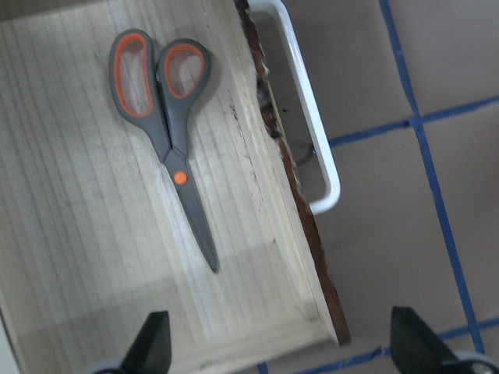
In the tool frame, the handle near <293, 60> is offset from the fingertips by 1.9 cm right, 13.8 cm up and 12.0 cm forward.
